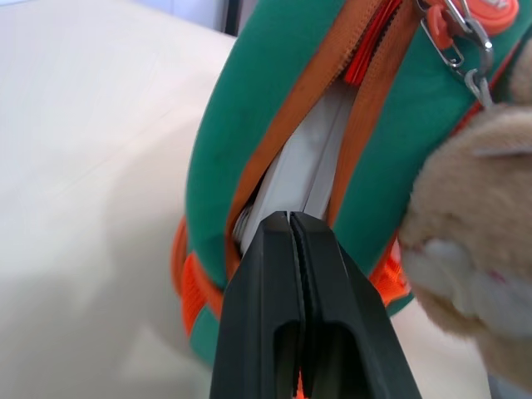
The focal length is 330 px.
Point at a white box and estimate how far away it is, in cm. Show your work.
Position in the image: (304, 166)
Opposite edges: (275, 158), (330, 191)
Size in pixels = sqrt((330 - 275)^2 + (191 - 158)^2) = 64 px
True size ≈ 2.1 cm
Distance from the camera = focal length * true size / size in pixels = 330 * 2.1 / 64 = 10.8 cm
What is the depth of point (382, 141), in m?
0.092
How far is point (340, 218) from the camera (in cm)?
10.3
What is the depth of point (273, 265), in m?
0.066
